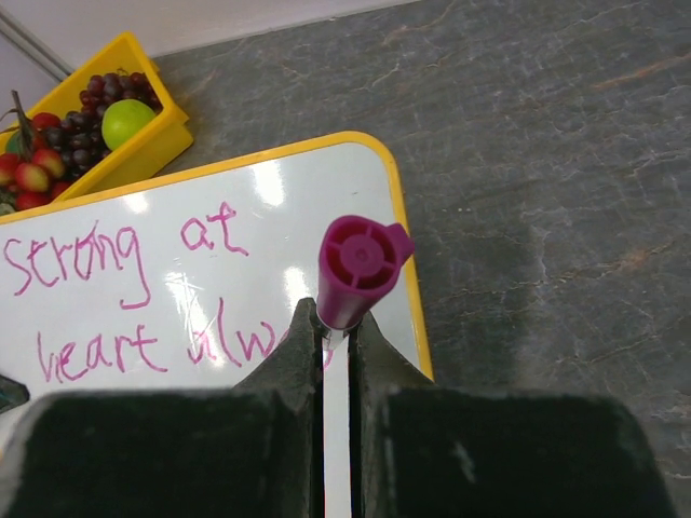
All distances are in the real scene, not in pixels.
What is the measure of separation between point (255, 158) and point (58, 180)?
0.455 meters

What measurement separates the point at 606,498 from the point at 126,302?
0.292m

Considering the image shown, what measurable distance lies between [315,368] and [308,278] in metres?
0.133

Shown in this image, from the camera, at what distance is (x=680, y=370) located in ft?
0.883

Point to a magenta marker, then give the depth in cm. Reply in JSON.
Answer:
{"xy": [362, 270], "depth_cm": 6.4}

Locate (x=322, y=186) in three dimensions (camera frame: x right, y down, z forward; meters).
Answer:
(-0.011, -0.039, 0.225)

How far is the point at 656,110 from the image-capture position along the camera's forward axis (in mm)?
344

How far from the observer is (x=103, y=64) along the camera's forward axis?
61.8 centimetres

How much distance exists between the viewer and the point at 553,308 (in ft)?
1.024

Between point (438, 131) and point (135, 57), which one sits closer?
point (438, 131)

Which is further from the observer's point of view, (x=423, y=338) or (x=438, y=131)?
(x=438, y=131)

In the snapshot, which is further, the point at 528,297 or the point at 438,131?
the point at 438,131

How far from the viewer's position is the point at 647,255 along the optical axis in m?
0.303

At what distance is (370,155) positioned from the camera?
0.709 feet

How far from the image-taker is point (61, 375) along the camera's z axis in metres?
0.299

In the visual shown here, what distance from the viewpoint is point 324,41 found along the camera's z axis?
0.539 m

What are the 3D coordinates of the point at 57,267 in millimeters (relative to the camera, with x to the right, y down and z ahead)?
(-195, 5, 285)

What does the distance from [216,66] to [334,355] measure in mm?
528
